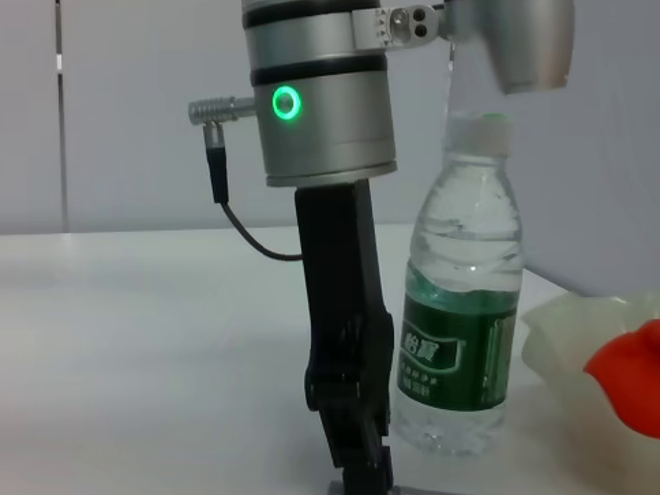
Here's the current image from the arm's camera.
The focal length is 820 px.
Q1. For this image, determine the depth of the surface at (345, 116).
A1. That's 11.9 inches.

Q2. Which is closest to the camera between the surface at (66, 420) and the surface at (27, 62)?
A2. The surface at (66, 420) is the nearer one.

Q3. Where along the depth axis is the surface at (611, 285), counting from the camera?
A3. Depth: 27.1 inches.

